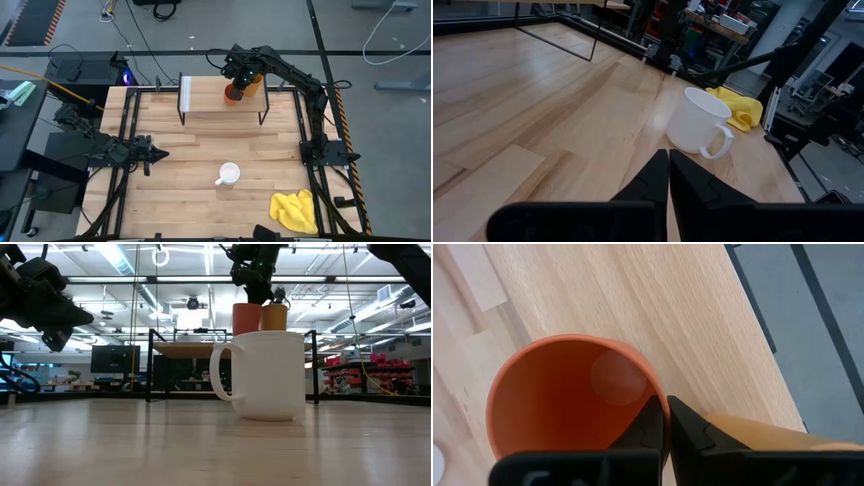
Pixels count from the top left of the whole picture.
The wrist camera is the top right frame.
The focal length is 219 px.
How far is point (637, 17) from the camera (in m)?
3.589
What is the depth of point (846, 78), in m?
4.385
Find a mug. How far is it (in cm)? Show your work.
Pixel: (698, 124)
Endpoints: (674, 110), (733, 140)
Span in pixels = √((733 - 674)² + (140 - 110)²) = 66 px
Physical span ≈ 10.6 cm
Distance from the camera = focal length × physical span / span in pixels = 219 × 10.6 / 66 = 35.2 cm
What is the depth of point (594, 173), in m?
0.271
